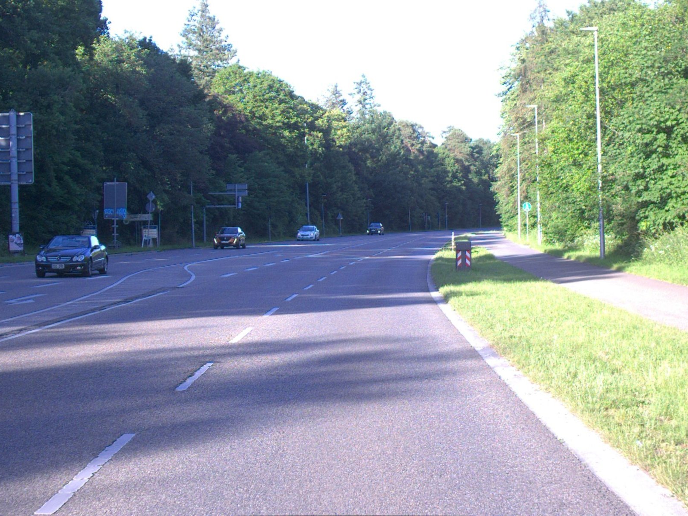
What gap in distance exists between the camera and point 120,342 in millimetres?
19635

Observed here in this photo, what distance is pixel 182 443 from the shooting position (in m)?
10.8

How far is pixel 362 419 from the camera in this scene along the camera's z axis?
40.0 ft

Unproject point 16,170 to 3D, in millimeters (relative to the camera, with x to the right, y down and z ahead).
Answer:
(-14609, -3879, 65593)

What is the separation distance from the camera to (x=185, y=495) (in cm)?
866

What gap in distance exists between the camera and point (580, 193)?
67.3 meters

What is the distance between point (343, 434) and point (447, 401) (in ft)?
8.48

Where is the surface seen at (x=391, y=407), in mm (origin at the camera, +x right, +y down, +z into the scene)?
(414, 1310, 12970)

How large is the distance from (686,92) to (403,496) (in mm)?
32018

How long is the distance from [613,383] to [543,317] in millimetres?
10613

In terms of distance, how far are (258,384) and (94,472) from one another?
5.47 metres

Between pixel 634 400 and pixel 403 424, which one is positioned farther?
pixel 634 400

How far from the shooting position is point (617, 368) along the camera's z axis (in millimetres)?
16163

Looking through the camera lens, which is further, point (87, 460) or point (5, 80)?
point (5, 80)

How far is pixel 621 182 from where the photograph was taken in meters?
54.2

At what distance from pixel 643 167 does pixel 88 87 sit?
3707 centimetres

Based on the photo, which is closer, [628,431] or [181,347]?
[628,431]

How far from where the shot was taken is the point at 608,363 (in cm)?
1734

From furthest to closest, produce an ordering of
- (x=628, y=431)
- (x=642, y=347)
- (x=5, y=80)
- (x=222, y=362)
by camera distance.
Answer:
1. (x=5, y=80)
2. (x=642, y=347)
3. (x=222, y=362)
4. (x=628, y=431)

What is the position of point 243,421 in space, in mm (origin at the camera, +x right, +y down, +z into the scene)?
(-820, 1324, 12043)

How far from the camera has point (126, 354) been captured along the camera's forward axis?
18.2 m

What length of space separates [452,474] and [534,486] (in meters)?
0.57

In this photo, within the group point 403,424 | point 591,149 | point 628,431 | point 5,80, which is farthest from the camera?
point 5,80
